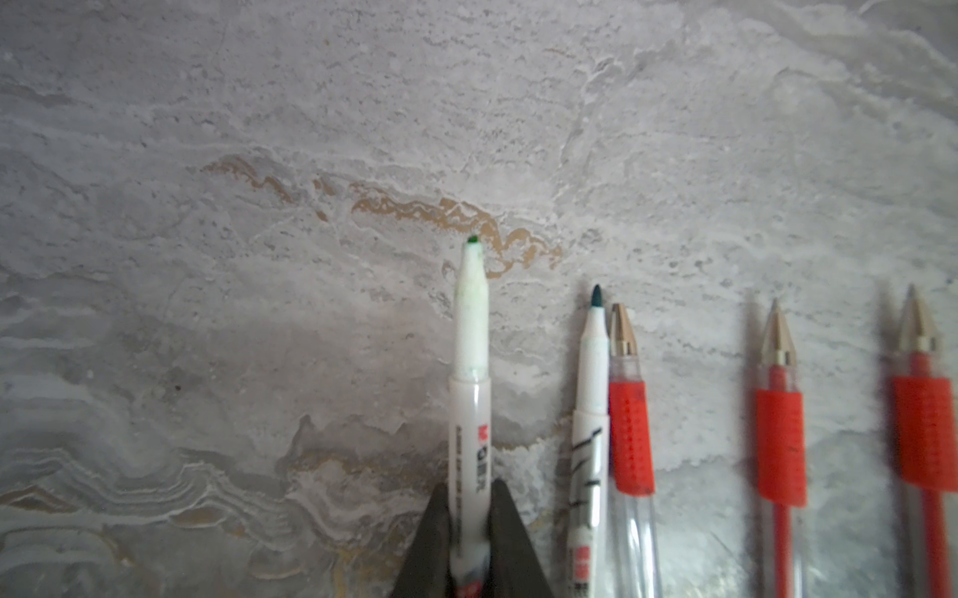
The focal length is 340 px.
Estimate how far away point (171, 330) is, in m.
0.109
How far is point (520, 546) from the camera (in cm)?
6.9
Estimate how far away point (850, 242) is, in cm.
10.8
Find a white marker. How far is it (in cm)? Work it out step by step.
Location: (590, 416)
Edges: (572, 441), (609, 442)
Apparent size = sqrt((609 - 572)**2 + (442 - 441)**2) = 37 px
Actual size ~ 1.0 cm
Depth = focal length * actual size / apparent size = 340 * 1.0 / 37 = 9.2 cm
